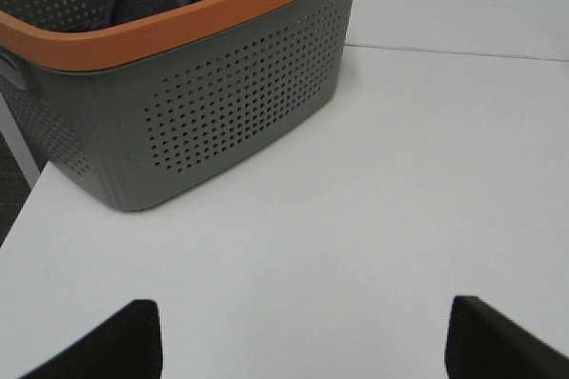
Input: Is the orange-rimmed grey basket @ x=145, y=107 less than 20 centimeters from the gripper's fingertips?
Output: No
